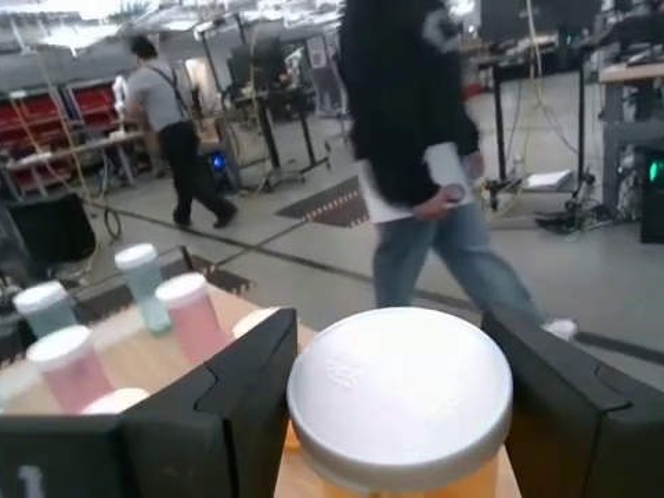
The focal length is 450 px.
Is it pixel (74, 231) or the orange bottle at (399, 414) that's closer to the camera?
Pretty sure it's the orange bottle at (399, 414).
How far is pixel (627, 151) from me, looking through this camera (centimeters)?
That's 233.1 centimeters.
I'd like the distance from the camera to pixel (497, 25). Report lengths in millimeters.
It's 2654 millimeters away.
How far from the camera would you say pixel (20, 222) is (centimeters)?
The depth is 334.0 centimeters.
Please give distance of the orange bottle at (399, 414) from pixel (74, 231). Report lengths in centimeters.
That's roughly 394.6 centimeters.
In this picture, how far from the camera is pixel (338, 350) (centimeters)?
9.0 centimeters.
